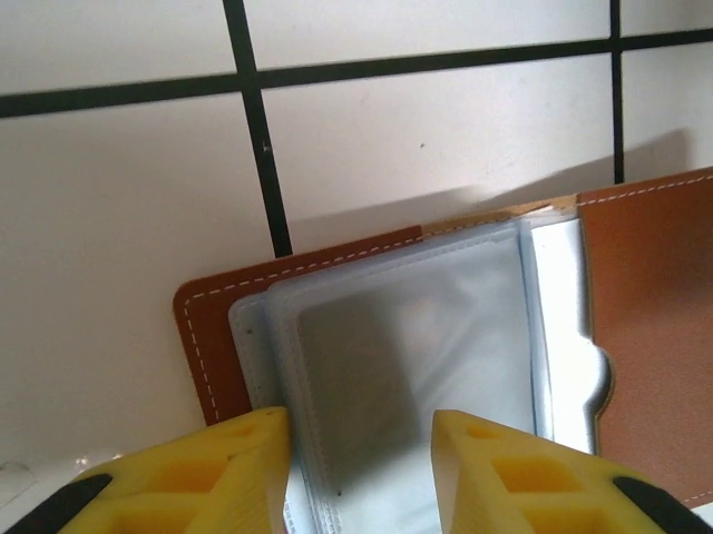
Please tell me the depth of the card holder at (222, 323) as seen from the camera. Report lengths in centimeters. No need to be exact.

9 centimeters or so.

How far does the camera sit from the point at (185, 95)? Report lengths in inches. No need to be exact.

That's 3 inches.

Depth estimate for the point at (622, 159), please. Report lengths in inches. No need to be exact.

It's roughly 5 inches from the lens.

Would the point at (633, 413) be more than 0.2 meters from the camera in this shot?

Nope

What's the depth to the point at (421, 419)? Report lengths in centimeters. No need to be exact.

It's about 10 centimeters away.

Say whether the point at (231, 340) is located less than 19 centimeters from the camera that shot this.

Yep

